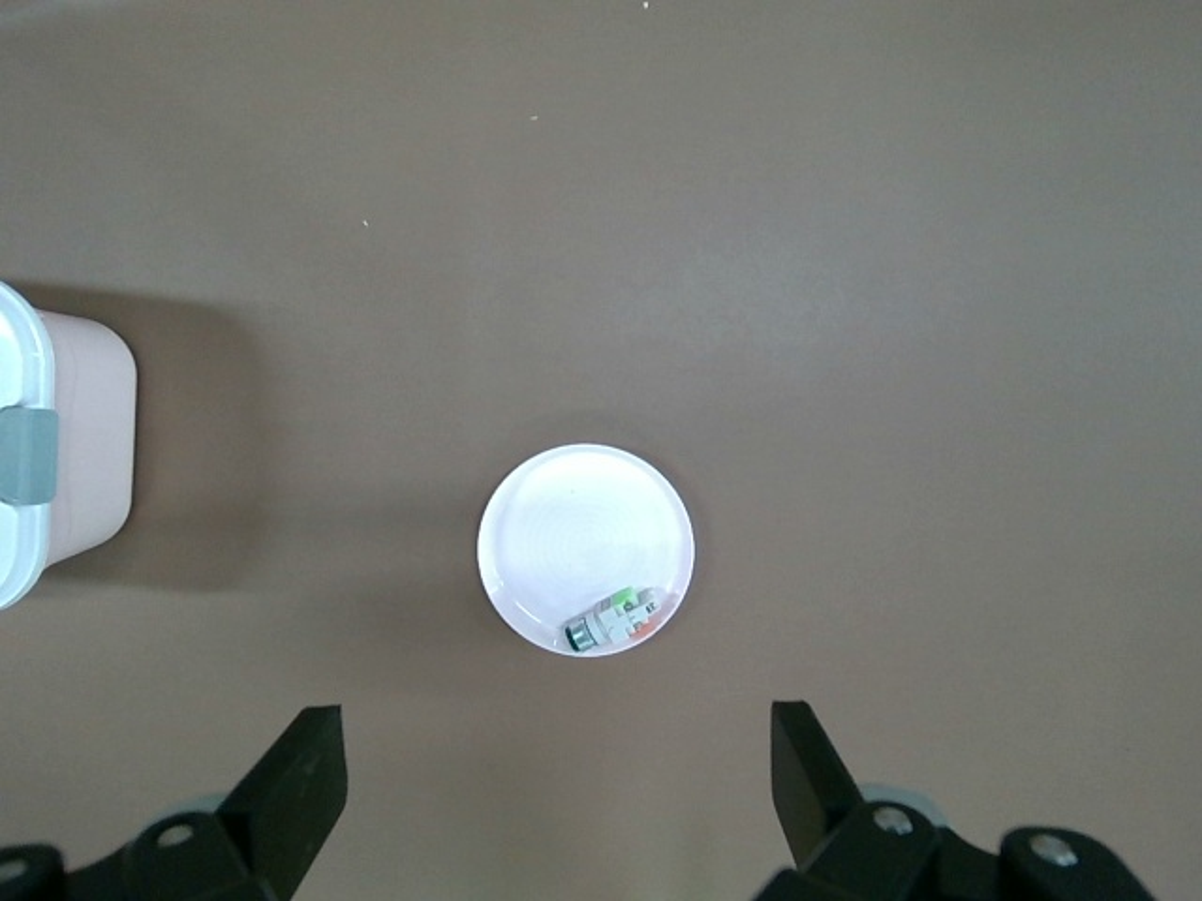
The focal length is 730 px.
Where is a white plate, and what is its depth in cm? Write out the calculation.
Pixel: (566, 526)
Edge pixels: (477, 550), (693, 550)
Span in pixels = 693 - 477 = 216 px
Physical span ≈ 18.5 cm
Depth = focal length · physical span / span in pixels = 730 · 18.5 / 216 = 62.5 cm
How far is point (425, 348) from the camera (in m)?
0.621
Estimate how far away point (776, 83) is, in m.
0.596
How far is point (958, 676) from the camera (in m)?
0.640
